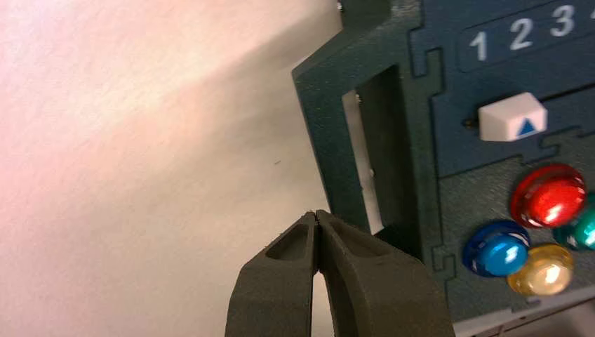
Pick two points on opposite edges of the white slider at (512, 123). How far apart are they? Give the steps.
Physical size: about 1.7 cm
Edge pixels: (505, 99), (518, 139)
Size in the image = sqrt((518 - 505)^2 + (139 - 99)^2) = 42 px
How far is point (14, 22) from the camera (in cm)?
16.5
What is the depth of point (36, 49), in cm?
17.1
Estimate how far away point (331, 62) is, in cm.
11.3
